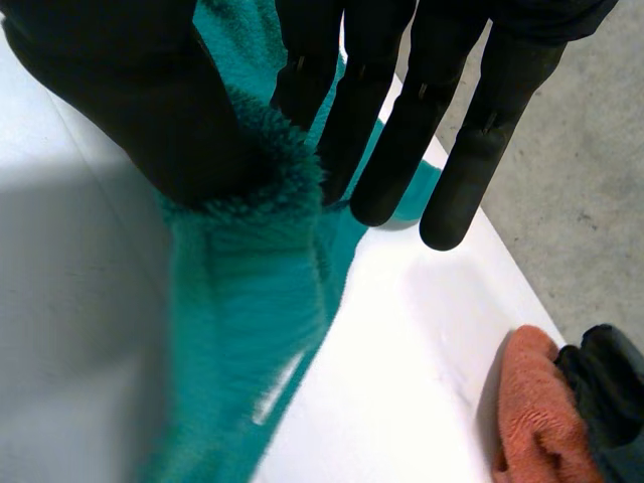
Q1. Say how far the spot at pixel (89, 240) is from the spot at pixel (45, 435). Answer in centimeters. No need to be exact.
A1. 6

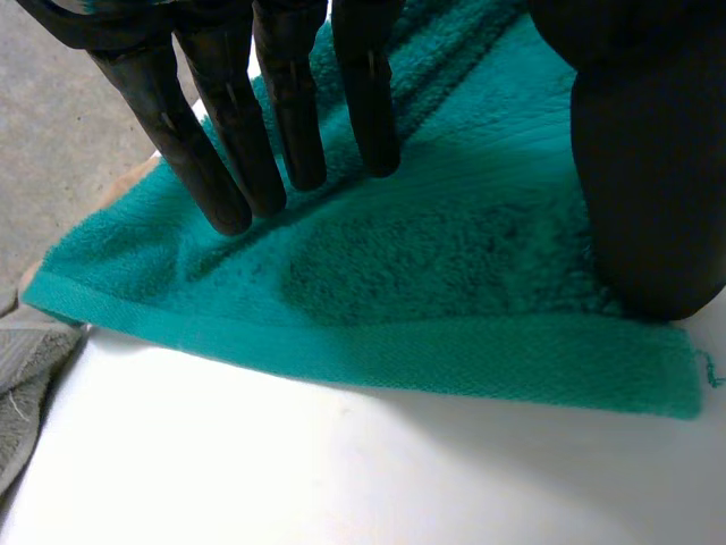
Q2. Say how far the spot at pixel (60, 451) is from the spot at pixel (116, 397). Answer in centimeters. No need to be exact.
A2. 4

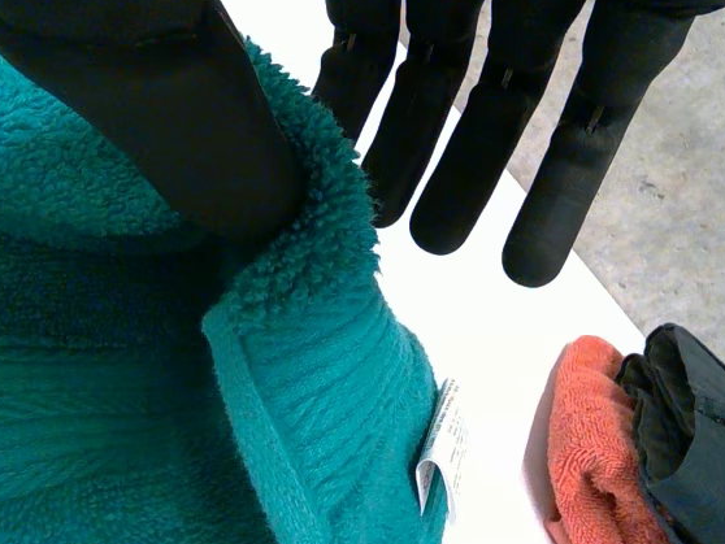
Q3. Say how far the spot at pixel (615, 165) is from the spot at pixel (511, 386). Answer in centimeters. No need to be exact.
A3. 35

